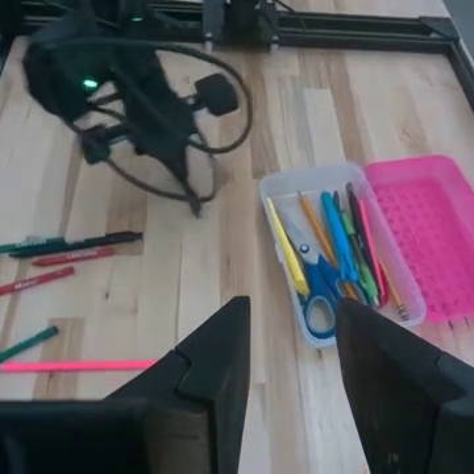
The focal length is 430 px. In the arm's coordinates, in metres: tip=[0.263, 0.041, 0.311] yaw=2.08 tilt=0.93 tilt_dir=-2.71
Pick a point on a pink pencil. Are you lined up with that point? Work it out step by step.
Pink pencil: pixel (73, 366)
Where the gripper would land, going straight down: (230, 452)
Gap right in the picture ≈ -0.155 m
Gap up in the picture ≈ 0.074 m
Picture right, in the arm's axes = (cos(yaw), sin(yaw)) = (cos(2.08), sin(2.08)) = (-0.487, 0.873)
Picture up, in the arm's axes = (-sin(yaw), cos(yaw)) = (-0.873, -0.487)
Move = gap right × picture right + gap up × picture up = -0.155 × (-0.487, 0.873) + 0.074 × (-0.873, -0.487) = (0.011, -0.171) m
Target = tip + move = (0.263, 0.041) + (0.011, -0.171) = (0.274, -0.130) m
Length of the move = √(0.011² + (-0.171)²) = 0.171 m
Lined up (within 0.02 m)? 0.171 ≥ 0.02, so no
